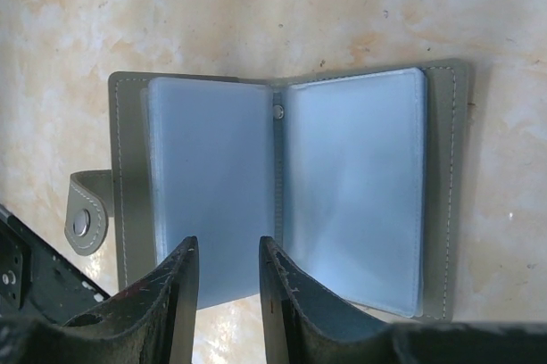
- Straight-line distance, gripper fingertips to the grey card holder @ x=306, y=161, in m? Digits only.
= 0.05
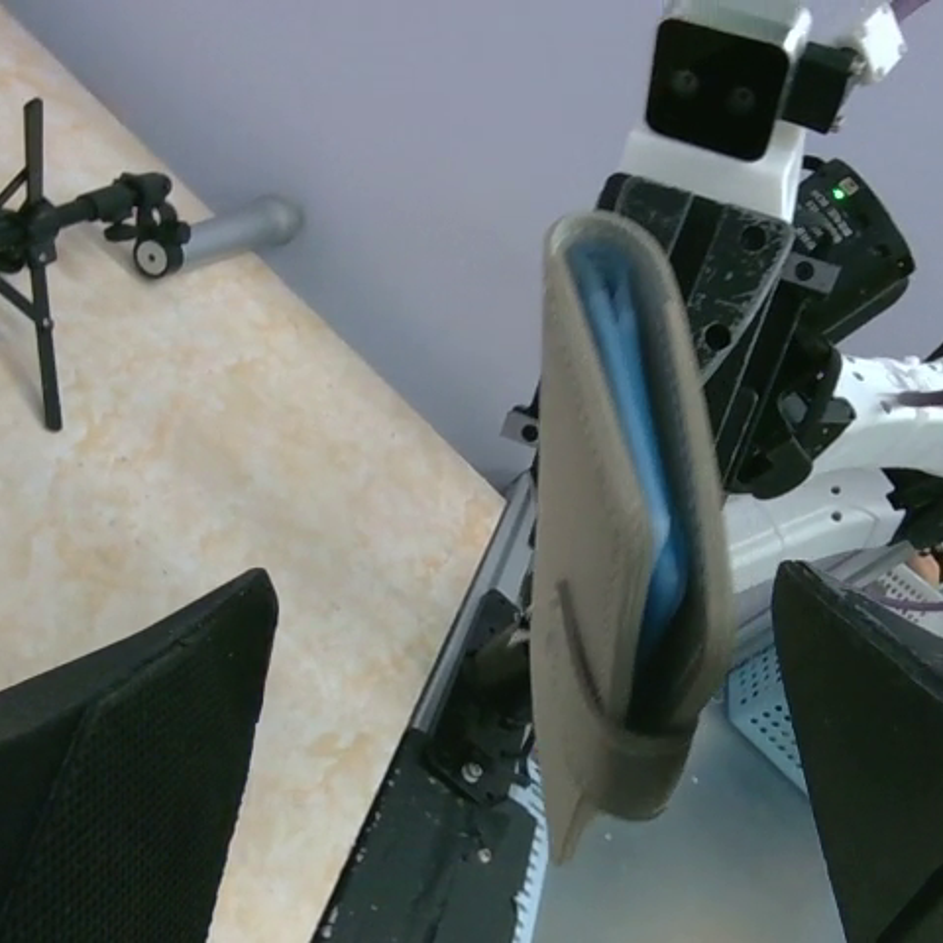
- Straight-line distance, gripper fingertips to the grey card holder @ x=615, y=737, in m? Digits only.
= 0.04
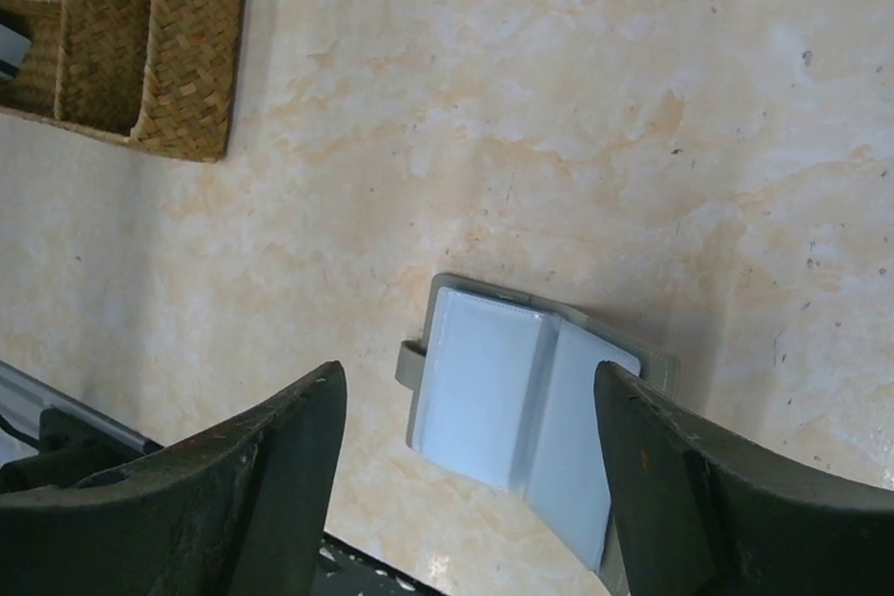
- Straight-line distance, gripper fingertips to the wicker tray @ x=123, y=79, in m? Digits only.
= 0.41
